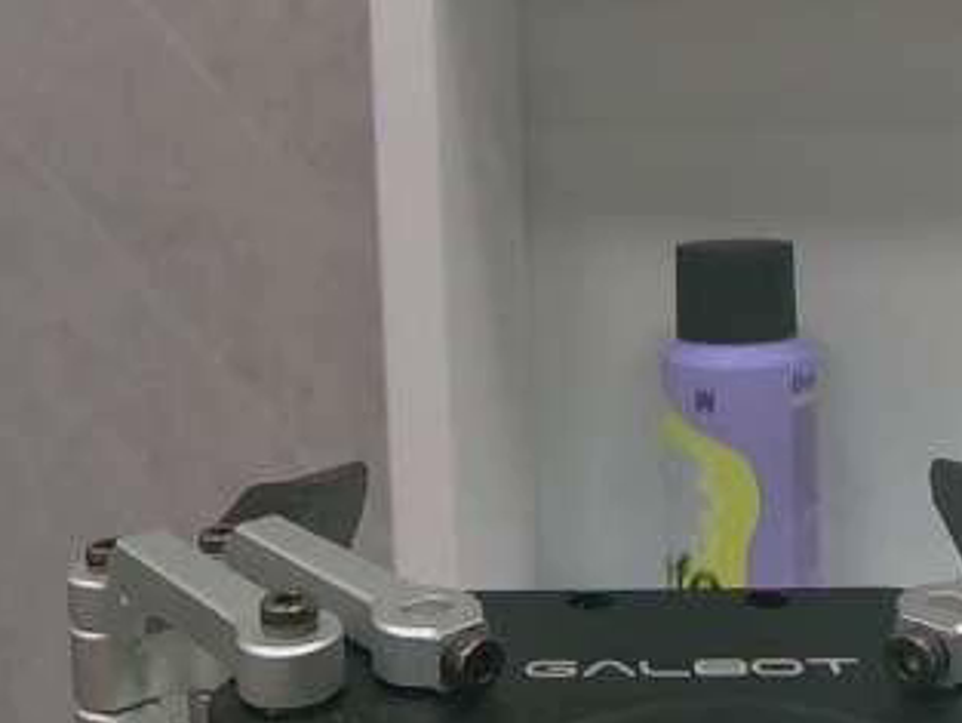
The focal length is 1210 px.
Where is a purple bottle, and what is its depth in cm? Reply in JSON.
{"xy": [739, 429], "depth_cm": 32.8}
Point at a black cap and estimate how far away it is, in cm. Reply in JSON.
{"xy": [739, 284], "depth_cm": 33.1}
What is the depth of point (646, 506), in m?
0.402
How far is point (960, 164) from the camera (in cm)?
37.8
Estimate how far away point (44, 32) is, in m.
0.443
